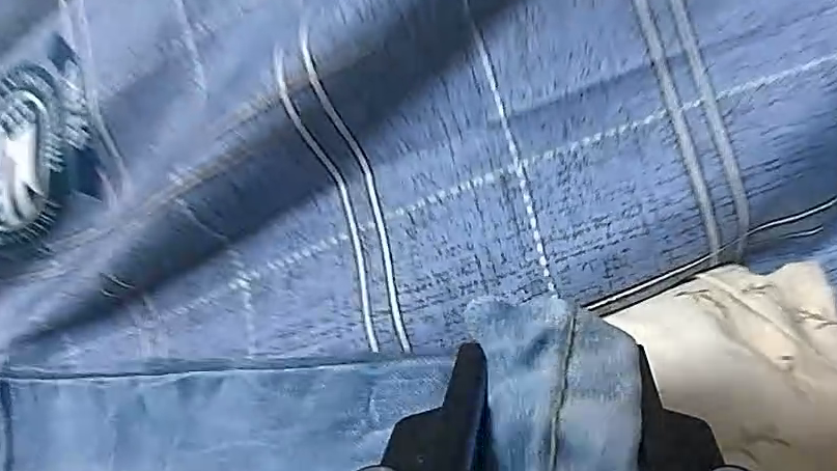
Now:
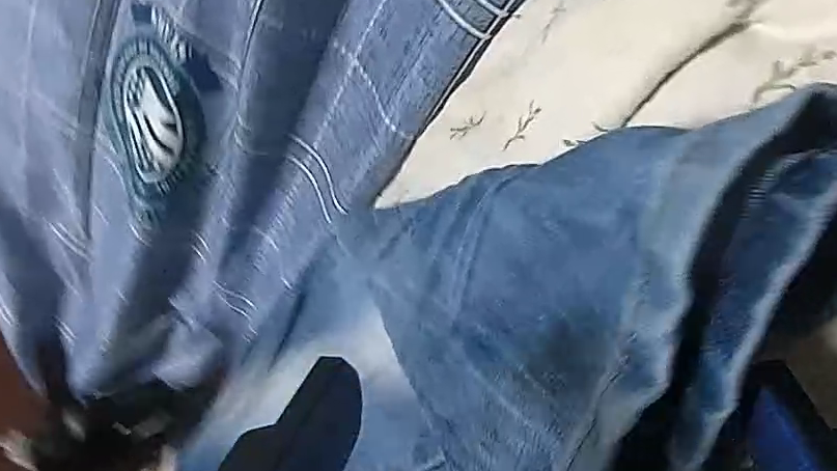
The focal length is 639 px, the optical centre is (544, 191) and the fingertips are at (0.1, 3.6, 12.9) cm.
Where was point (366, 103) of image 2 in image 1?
[237, 329]
